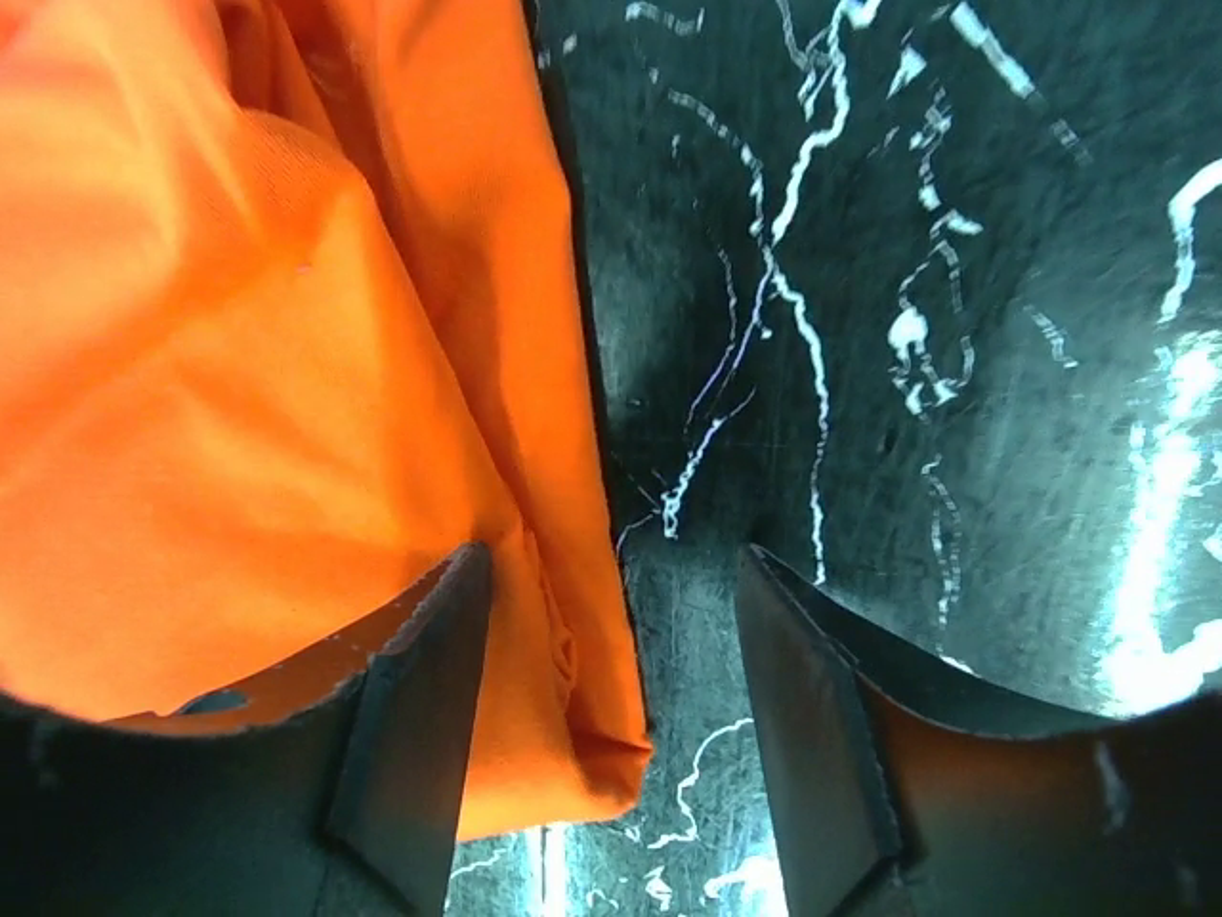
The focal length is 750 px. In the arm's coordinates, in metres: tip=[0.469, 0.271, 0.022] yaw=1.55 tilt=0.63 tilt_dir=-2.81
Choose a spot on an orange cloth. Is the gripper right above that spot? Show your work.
Orange cloth: at (294, 362)
Going straight down, the gripper lands at: (616, 554)
Error right in the picture ~ -0.056 m
Error up in the picture ~ 0.042 m
Picture right, in the arm's axes = (cos(yaw), sin(yaw)) = (cos(1.55), sin(1.55)) = (0.021, 1.000)
Picture up, in the arm's axes = (-sin(yaw), cos(yaw)) = (-1.000, 0.021)
Move = error right * picture right + error up * picture up = -0.056 * (0.021, 1.000) + 0.042 * (-1.000, 0.021) = (-0.043, -0.055) m
Target = tip + move = (0.469, 0.271) + (-0.043, -0.055) = (0.426, 0.216) m
Distance to move = sqrt((-0.043)**2 + (-0.055)**2) = 0.070 m
Lined up (within 0.02 m)? 0.070 >= 0.02, so no
